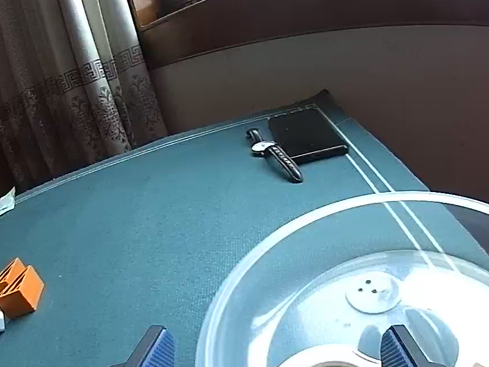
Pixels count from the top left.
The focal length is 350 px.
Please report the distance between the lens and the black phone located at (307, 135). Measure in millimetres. 432 mm
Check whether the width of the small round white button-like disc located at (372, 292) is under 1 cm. No
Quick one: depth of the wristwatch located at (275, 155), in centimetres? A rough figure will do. 39 cm
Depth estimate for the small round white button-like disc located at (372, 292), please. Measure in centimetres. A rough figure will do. 22 cm
